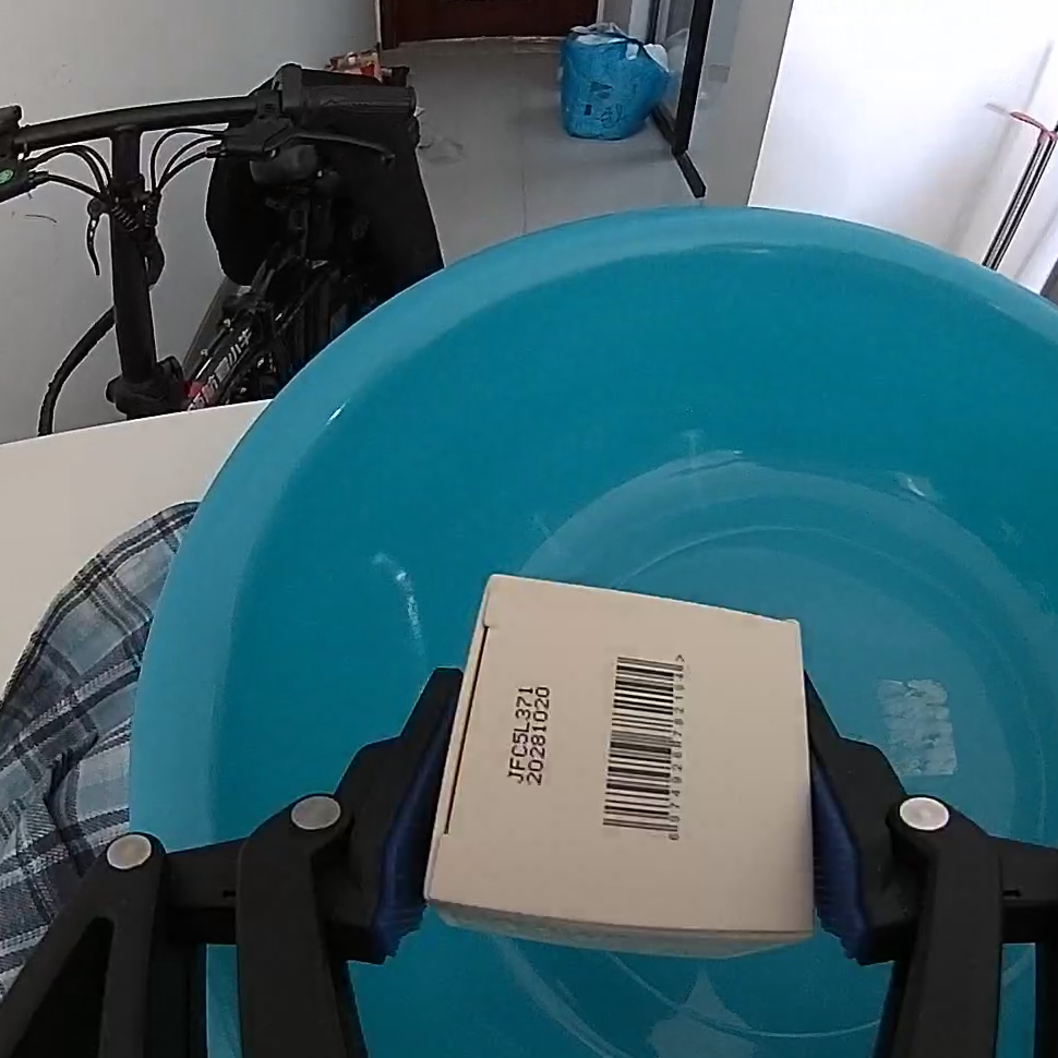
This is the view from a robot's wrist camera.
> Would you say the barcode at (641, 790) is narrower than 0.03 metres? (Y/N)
Y.
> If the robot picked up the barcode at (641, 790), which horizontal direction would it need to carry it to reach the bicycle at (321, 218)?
Left.
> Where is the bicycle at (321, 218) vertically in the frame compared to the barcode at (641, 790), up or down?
Up.
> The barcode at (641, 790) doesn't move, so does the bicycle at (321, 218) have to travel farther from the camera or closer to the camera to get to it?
Closer.
